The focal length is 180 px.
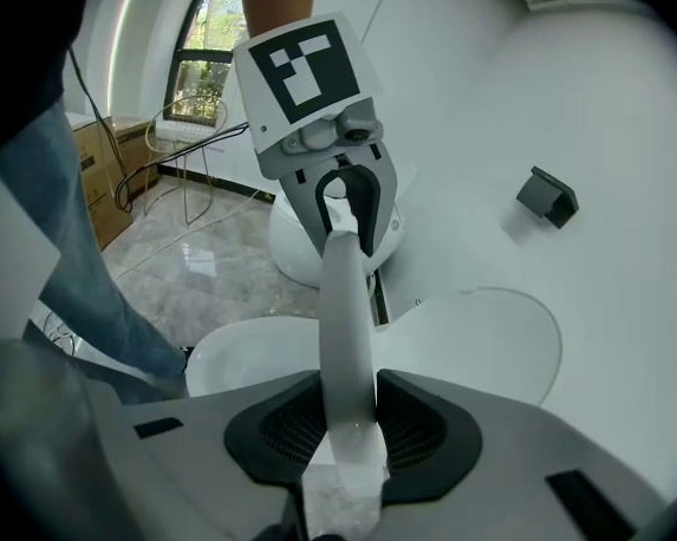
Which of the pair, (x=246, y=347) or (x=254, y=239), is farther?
(x=254, y=239)

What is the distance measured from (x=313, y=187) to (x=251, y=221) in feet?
4.375

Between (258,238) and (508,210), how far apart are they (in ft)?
4.562

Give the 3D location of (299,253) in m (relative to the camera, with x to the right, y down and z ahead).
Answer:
(-0.194, -0.085, 0.878)

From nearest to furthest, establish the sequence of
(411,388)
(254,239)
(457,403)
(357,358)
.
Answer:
(457,403), (411,388), (357,358), (254,239)

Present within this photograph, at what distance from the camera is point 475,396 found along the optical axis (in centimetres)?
5.2

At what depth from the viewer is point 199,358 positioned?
1.016 feet

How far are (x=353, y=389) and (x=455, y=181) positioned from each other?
3.634ft

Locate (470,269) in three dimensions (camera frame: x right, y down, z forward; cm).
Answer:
(54.1, -1.0, 61.5)

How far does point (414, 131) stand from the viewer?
110.3cm

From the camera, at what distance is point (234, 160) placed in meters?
1.219

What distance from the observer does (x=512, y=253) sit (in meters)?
0.461

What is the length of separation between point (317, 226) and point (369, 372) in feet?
0.394

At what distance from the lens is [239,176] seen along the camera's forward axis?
130.8 cm

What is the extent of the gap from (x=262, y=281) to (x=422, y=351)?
882mm

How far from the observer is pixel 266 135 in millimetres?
94

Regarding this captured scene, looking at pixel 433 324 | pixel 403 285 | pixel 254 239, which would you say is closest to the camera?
pixel 433 324

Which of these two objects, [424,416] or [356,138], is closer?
[424,416]

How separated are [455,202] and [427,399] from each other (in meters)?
1.004

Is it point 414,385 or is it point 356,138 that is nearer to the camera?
point 414,385

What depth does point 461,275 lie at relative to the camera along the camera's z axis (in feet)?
2.141

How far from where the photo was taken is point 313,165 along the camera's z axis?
5.04 inches

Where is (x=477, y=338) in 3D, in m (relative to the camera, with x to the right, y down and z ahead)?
(0.288, 0.139, 0.287)
